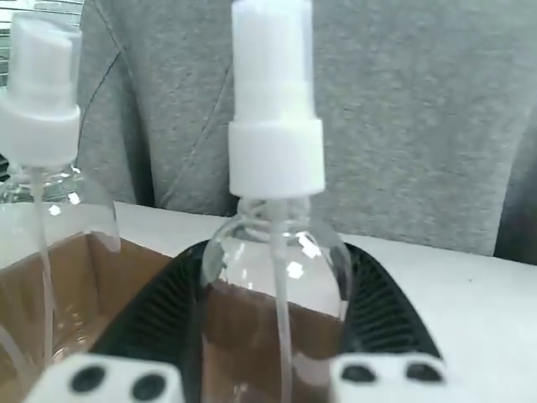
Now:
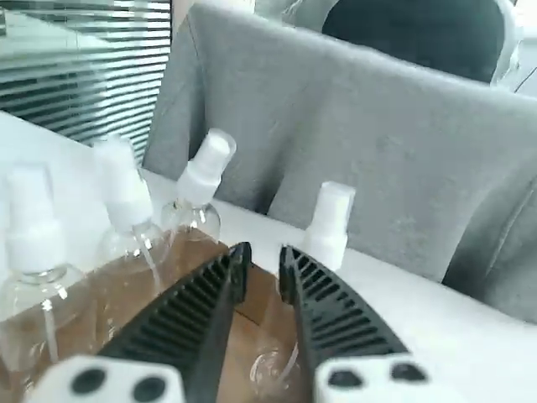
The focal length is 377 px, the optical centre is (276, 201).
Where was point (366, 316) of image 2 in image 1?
on the gripper
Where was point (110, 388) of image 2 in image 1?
on the gripper
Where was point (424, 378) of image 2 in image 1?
on the gripper
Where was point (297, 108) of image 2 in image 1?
hidden
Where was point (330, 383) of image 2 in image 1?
on the gripper
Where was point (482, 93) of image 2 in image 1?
out of view
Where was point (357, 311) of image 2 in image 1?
on the gripper
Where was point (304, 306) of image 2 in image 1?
on the gripper
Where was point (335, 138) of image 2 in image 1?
hidden
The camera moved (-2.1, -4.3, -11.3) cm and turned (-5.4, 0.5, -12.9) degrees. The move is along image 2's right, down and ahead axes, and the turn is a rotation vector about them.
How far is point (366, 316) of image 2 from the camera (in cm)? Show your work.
In image 1: it moves with the camera, so can't triangulate
Depth ~ 9.0 cm
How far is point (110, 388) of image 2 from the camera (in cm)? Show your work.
In image 1: it moves with the camera, so can't triangulate
Depth ~ 7.3 cm
